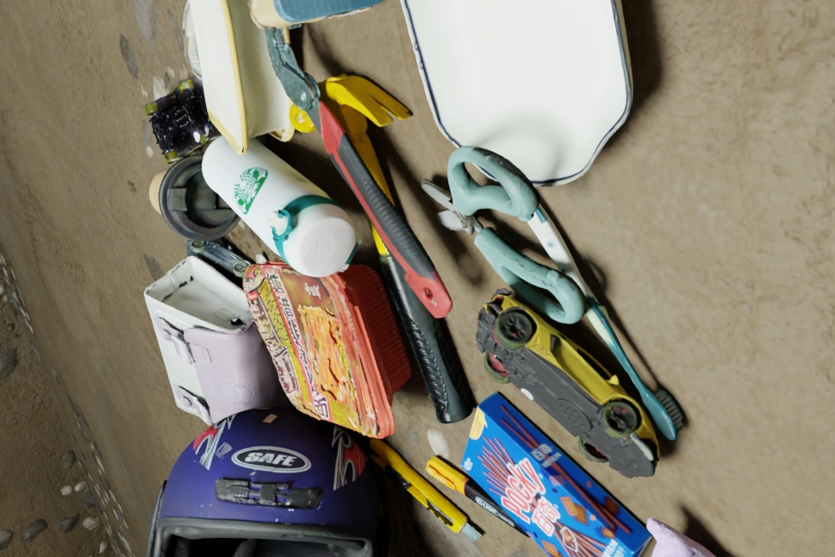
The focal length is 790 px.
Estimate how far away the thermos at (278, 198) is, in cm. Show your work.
Edges: (213, 140), (347, 267)
Actual size parallel to the image plane ≈ 16.1 cm
Size in pixels = √((347 − 213)² + (267 − 140)²) = 185 px
Distance from the camera = focal length × actual size / size in pixels = 790 × 16.1 / 185 = 68.8 cm
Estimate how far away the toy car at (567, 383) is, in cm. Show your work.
Edges: (479, 314), (656, 463)
Actual size parallel to the image plane ≈ 15.6 cm
Size in pixels = √((656 − 479)² + (463 − 314)²) = 231 px
Distance from the camera = focal length × actual size / size in pixels = 790 × 15.6 / 231 = 53.4 cm
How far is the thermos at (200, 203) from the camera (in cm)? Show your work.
Edges: (170, 164), (215, 240)
Actual size parallel to the image plane ≈ 9.7 cm
Size in pixels = √((215 − 170)² + (240 − 164)²) = 88 px
Distance from the camera = focal length × actual size / size in pixels = 790 × 9.7 / 88 = 87.1 cm
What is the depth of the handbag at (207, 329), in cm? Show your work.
Edges: (177, 263), (237, 413)
Actual size parallel to the image plane ≈ 19.1 cm
Size in pixels = √((237 − 177)² + (413 − 263)²) = 162 px
Distance from the camera = focal length × actual size / size in pixels = 790 × 19.1 / 162 = 93.1 cm
